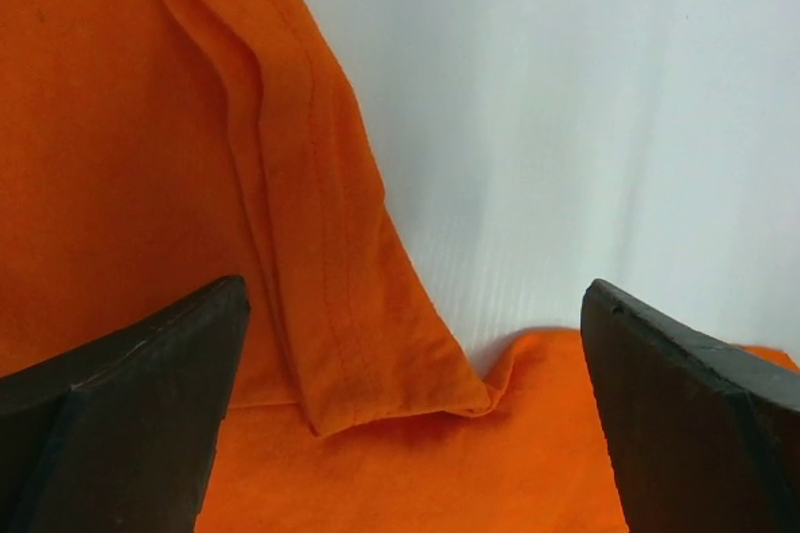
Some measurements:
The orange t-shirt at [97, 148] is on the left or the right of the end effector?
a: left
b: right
a

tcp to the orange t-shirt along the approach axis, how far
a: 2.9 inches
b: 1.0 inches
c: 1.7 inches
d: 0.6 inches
d

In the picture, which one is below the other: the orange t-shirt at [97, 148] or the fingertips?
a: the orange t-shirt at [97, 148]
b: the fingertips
b

